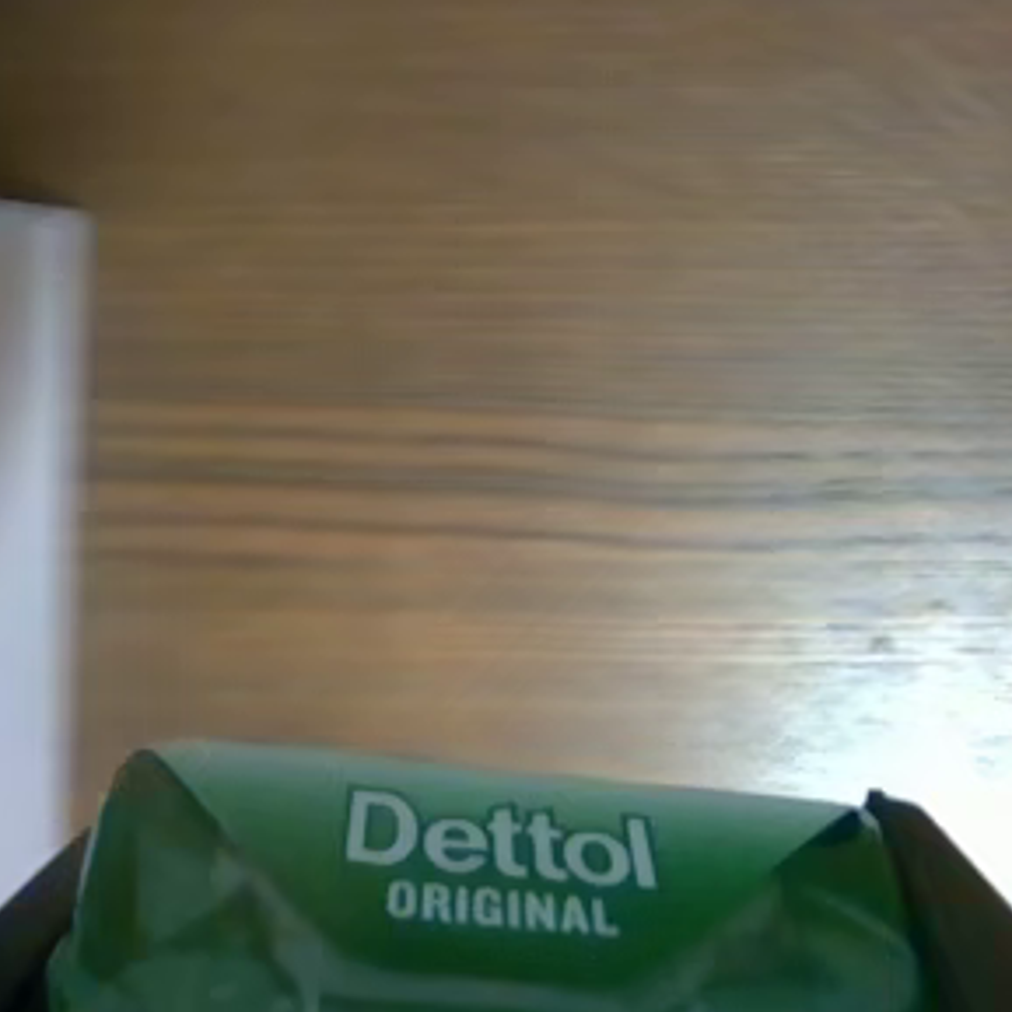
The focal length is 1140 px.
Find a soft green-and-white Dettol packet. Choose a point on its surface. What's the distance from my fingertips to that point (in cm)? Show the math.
Where the fingertips would meet: pixel (421, 883), depth ≈ 9.5 cm
Soft green-and-white Dettol packet: pixel (376, 926), depth ≈ 7.0 cm
Forward = object depth - fingertip depth = 7.0 - 9.5 = -2.5 cm
Right of the fingertips ≈ -0.3 cm
Down from the fingertips ≈ -0.6 cm
Distance = √(forward² + right² + down²) = √((-2.5)² + (-0.3)² + (-0.6)²) = 2.6 cm
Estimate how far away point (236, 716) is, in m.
0.265
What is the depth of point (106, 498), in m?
0.248
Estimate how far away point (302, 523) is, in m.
0.248
